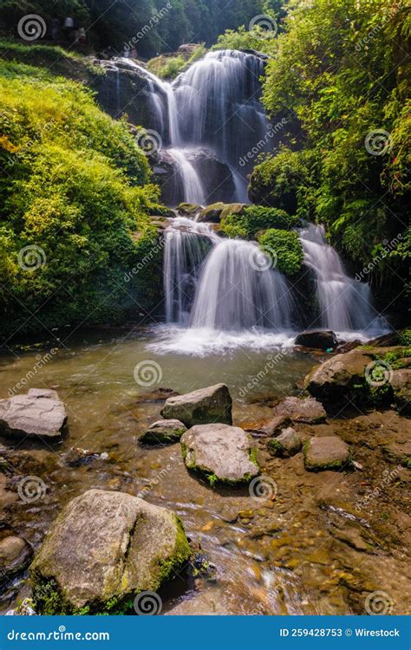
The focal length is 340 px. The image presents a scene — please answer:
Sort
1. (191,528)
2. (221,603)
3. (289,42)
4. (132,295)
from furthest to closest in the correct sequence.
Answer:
(289,42) > (132,295) > (191,528) > (221,603)

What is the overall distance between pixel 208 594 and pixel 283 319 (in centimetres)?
872

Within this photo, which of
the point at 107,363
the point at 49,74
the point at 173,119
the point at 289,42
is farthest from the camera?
the point at 173,119

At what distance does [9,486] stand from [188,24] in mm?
43148

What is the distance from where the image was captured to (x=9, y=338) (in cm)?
787

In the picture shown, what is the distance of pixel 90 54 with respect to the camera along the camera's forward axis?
66.3 feet

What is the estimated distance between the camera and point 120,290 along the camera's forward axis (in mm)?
9562

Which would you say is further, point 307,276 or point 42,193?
point 307,276

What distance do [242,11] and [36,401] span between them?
49093 millimetres

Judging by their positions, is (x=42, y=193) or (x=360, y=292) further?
(x=360, y=292)

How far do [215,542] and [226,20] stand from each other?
49818 mm

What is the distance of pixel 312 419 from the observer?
4.88 metres

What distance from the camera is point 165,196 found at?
54.1 ft

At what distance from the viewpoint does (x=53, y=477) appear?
359cm

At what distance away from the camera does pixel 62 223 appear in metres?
8.15

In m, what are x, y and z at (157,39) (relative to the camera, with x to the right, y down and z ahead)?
(-4.08, -24.21, 28.45)

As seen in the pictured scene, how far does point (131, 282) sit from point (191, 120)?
50.5ft

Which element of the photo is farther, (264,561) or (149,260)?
(149,260)

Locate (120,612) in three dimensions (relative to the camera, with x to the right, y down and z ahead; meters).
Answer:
(-0.52, 1.78, 2.08)

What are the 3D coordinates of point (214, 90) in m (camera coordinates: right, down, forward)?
(0.56, -14.52, 20.78)

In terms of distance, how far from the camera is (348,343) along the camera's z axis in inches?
319

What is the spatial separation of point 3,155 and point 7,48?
39.0ft

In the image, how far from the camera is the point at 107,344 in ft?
27.2
